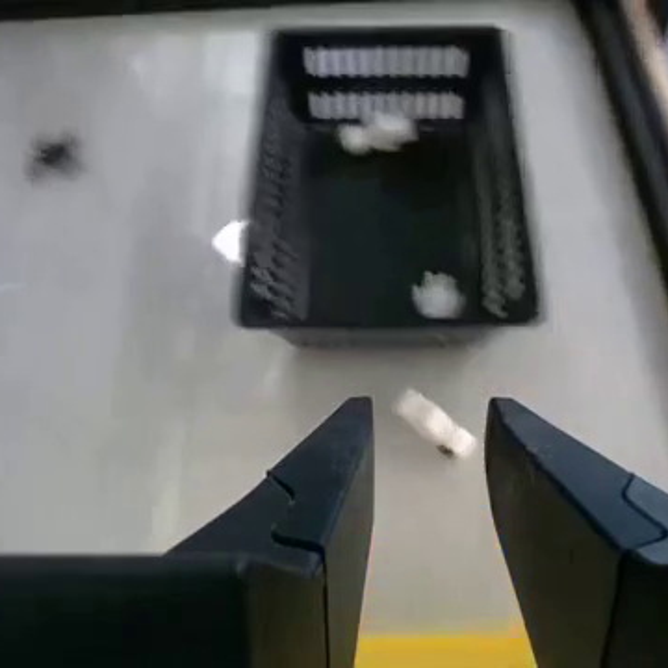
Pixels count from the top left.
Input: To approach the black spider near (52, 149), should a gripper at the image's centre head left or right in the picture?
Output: left
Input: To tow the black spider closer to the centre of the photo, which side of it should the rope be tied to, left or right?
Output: right
